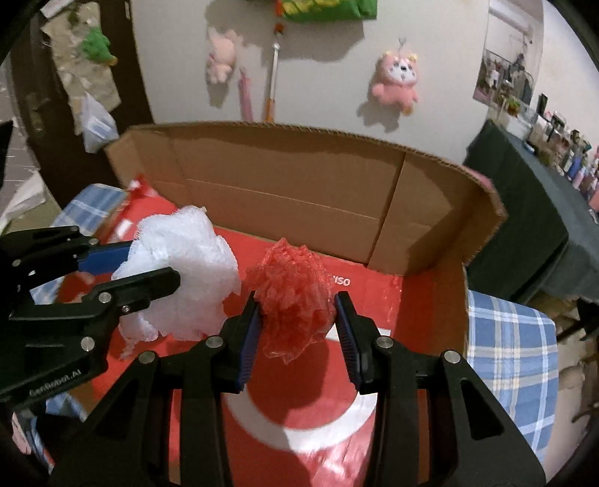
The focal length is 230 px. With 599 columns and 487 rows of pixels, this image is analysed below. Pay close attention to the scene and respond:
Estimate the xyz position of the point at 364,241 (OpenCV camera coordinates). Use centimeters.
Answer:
(6.2, 0.2, 20.8)

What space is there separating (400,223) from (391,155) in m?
0.06

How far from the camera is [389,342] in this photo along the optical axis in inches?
2.82

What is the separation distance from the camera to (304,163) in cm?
16.8

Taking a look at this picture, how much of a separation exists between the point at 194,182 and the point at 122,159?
0.10 meters

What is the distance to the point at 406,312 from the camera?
196 millimetres

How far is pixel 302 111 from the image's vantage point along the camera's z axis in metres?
0.94

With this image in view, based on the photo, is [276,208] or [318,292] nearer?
[318,292]

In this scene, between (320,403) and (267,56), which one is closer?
(320,403)

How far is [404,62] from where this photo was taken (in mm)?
577

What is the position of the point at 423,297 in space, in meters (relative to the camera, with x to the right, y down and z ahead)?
(0.120, 0.055, 0.191)

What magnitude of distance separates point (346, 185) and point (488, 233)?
11.2 cm

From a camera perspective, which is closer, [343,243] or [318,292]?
[318,292]

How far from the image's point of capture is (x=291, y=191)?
19.4cm

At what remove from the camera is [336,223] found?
204 millimetres

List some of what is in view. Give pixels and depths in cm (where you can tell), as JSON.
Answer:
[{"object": "red mesh pouf", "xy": [294, 288]}, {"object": "white pouf", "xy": [179, 270], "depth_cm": 11.9}, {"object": "box floor", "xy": [393, 299], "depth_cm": 20.8}]

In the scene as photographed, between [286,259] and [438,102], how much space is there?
97.6 cm

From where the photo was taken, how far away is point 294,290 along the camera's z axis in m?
0.10
